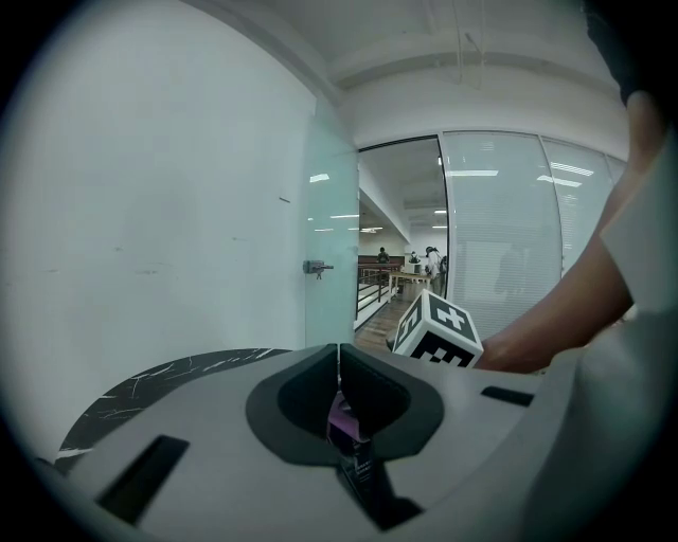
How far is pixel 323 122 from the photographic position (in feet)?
3.69

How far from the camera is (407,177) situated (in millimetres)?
2584

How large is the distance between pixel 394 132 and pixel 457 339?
2.12 meters

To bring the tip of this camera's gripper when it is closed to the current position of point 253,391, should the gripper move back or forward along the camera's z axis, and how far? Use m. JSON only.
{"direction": "back", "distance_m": 0.059}

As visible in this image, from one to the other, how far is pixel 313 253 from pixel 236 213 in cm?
59.3

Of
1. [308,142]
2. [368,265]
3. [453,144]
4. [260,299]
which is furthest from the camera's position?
[368,265]

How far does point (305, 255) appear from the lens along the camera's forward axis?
1097 mm

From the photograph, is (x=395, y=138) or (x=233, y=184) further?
(x=395, y=138)

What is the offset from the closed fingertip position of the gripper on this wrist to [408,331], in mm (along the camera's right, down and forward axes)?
(60, 8, 32)

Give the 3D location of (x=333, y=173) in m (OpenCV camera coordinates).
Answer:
(-0.043, -0.850, 1.294)

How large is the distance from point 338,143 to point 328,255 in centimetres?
112.6

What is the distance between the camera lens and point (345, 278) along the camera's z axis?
1568 millimetres

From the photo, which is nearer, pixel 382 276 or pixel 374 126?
pixel 374 126

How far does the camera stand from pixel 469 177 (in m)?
1.17

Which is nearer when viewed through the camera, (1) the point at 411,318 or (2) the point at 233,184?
(1) the point at 411,318

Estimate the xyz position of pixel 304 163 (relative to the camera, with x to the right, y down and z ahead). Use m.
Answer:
(-0.238, -0.749, 1.005)

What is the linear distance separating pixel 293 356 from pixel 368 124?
233.2cm

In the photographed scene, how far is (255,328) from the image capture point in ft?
2.58

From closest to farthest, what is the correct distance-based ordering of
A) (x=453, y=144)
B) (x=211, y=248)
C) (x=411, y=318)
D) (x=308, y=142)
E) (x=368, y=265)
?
(x=411, y=318) → (x=211, y=248) → (x=308, y=142) → (x=453, y=144) → (x=368, y=265)

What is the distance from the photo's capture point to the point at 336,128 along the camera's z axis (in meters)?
1.29

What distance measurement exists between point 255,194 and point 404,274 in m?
3.66

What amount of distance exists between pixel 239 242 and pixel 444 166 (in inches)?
73.76

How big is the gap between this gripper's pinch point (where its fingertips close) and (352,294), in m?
1.62

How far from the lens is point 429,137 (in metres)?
1.29

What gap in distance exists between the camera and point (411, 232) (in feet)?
12.07

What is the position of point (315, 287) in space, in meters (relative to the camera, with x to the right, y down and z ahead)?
(-0.173, 0.142, 1.191)

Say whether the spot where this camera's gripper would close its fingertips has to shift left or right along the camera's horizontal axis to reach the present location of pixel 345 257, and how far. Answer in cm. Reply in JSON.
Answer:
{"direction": "right", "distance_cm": 6.8}
